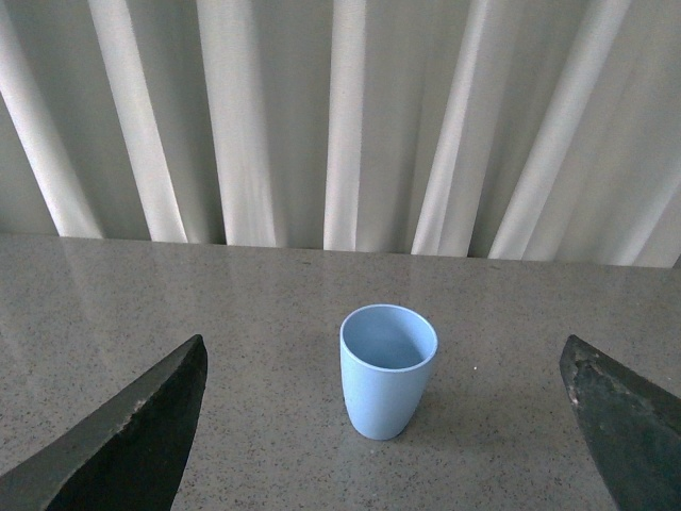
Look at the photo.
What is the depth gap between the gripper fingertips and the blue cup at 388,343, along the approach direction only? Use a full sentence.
Only counting the approach direction, the blue cup at 388,343 is forward of the fingertip plane by 22.8cm.
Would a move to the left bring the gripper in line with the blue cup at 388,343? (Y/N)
N
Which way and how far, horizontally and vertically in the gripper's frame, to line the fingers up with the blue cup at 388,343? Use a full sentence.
To center the blue cup at 388,343 on the tool axis, the gripper moves 3.7cm to the right and 19.5cm down.
